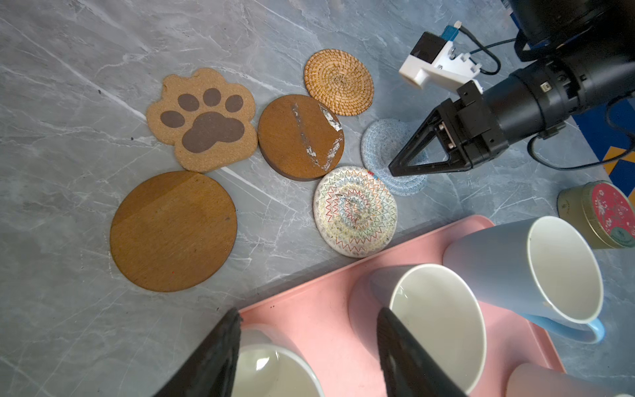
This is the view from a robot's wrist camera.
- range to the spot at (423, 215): 30.1 cm
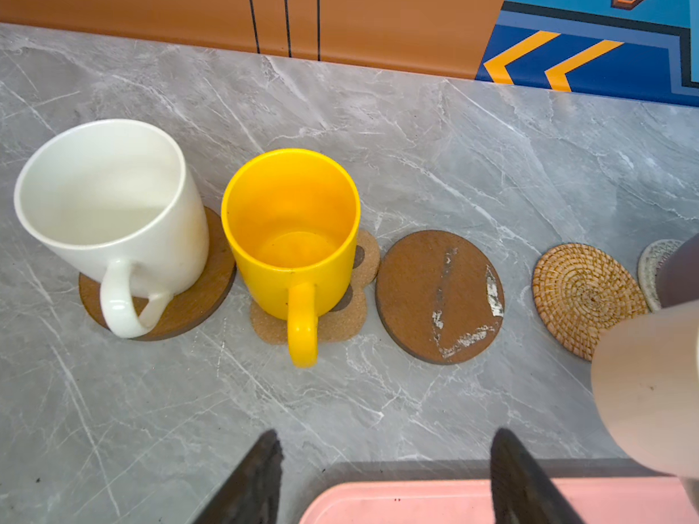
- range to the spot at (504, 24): 41.1 cm
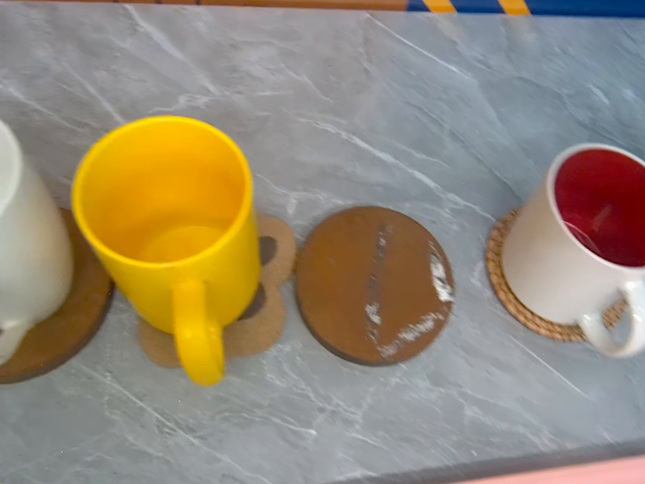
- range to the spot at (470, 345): 33.0 cm
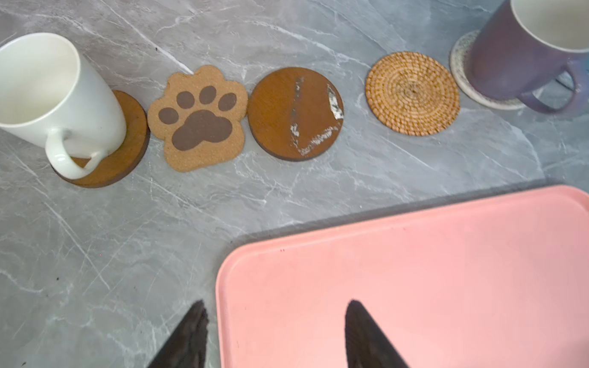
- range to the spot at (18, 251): 28.2 cm
